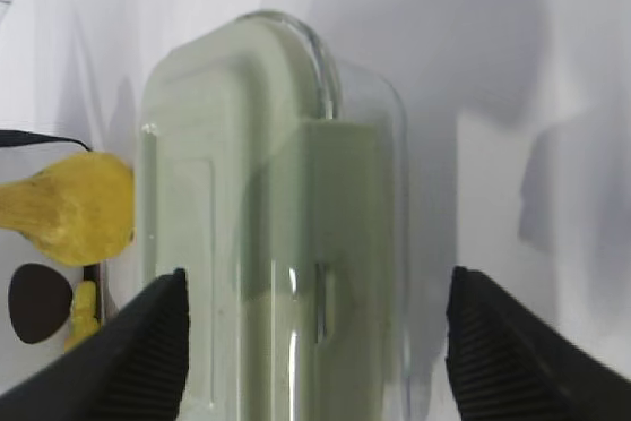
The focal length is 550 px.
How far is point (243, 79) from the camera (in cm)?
13.8
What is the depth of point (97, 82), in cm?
41.8
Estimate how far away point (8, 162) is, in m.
0.395
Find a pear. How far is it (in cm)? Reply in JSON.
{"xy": [63, 211], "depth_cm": 31.7}
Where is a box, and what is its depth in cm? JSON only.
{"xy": [285, 278], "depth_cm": 13.1}
